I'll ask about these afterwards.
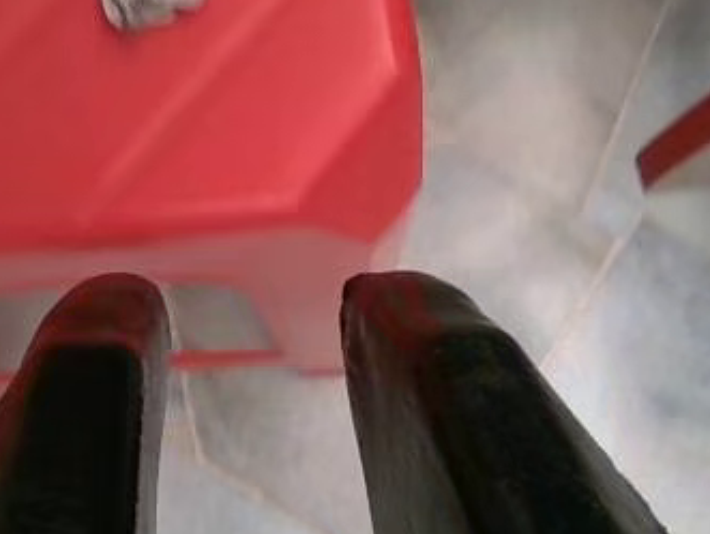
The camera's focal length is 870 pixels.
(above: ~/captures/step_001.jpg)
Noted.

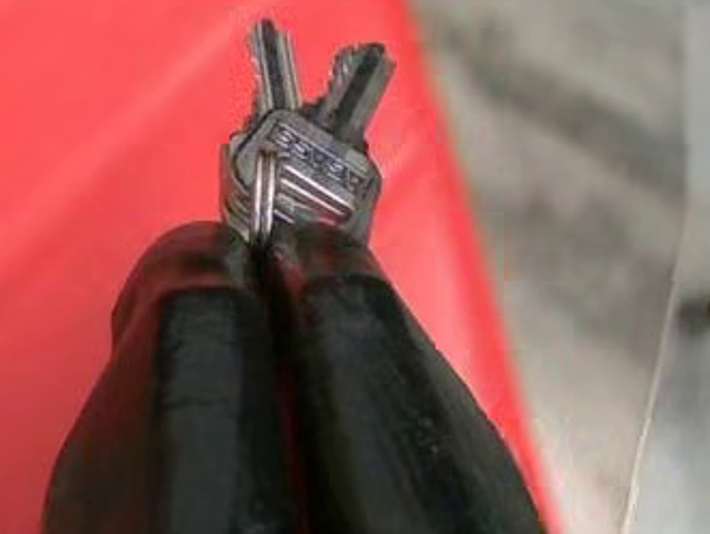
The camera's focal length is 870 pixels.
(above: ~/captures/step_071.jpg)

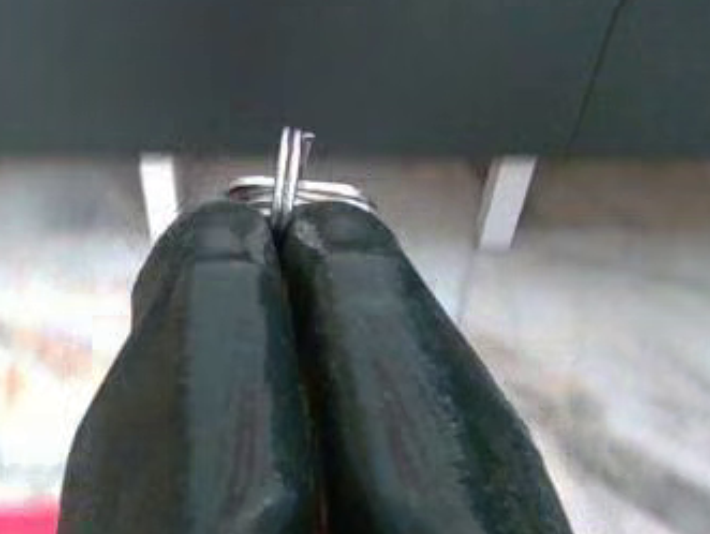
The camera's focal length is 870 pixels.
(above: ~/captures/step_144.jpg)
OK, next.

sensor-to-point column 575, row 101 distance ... 82.9cm
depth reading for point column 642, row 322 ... 101.7cm
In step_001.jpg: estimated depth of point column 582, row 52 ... 71.4cm
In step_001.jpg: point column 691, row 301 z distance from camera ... 69.6cm
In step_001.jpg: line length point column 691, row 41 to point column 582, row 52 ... 9.0cm
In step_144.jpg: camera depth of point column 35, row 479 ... 83.2cm
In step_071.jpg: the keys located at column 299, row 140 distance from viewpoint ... 10.2cm
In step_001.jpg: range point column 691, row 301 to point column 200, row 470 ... 39.2cm
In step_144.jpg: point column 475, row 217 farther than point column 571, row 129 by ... 24.1cm
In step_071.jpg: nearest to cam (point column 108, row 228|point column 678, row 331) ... point column 108, row 228
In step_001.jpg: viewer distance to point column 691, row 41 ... 72.9cm
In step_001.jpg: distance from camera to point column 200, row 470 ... 63.0cm
